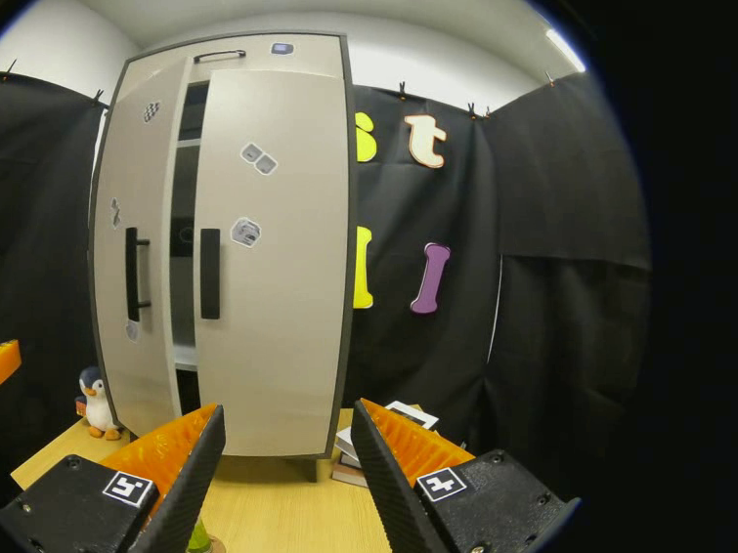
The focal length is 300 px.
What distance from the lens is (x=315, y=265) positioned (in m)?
0.463

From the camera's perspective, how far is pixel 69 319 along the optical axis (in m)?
0.707

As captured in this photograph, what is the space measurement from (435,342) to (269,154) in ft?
3.372

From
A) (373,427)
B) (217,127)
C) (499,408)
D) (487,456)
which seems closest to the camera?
(487,456)

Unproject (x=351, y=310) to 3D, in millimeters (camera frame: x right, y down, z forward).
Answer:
(-29, 64, 497)

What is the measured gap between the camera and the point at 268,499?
1.357ft

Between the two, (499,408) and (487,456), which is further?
(499,408)

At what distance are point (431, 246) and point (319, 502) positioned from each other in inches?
40.76

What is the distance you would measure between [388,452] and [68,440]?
942mm

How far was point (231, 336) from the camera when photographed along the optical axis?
0.420 m

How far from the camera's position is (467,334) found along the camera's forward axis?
119.2 cm

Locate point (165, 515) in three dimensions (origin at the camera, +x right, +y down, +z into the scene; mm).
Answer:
(-49, 78, 39)

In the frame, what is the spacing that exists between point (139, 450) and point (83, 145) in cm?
146.9

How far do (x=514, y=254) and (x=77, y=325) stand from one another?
186.4 centimetres

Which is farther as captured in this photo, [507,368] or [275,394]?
[507,368]

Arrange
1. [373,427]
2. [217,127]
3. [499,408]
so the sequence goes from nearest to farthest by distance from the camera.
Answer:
1. [373,427]
2. [217,127]
3. [499,408]

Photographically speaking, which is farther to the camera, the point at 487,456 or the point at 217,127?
the point at 217,127

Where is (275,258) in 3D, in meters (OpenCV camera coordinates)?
(-0.141, -0.032, 0.435)

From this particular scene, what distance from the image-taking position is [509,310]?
112.5 cm

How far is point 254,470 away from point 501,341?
1.078 meters

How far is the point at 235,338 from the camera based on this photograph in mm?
423

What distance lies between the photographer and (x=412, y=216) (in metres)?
1.143

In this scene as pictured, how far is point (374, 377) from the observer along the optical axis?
45.43 inches
